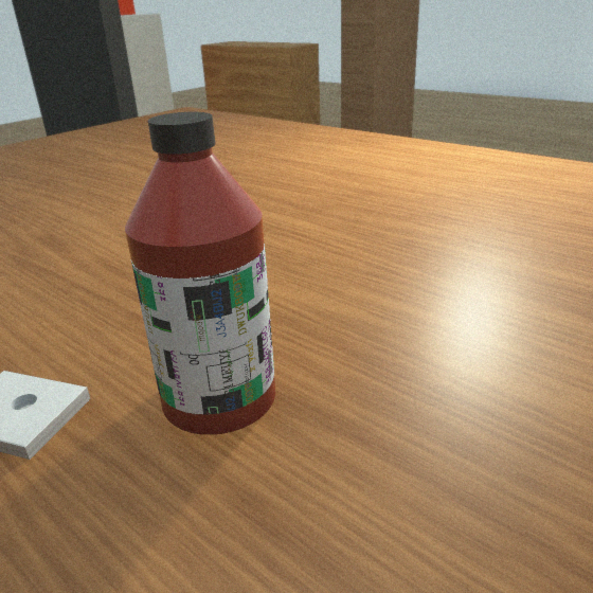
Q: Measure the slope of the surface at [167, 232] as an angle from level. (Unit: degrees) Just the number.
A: 56
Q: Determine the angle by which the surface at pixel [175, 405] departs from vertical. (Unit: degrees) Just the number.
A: 1
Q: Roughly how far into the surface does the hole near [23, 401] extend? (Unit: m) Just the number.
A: 0.008
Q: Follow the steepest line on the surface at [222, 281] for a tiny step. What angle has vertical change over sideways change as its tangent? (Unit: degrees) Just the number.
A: 90
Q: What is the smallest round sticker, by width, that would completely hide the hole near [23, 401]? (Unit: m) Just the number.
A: 0.014
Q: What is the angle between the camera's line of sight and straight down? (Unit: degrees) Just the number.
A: 61
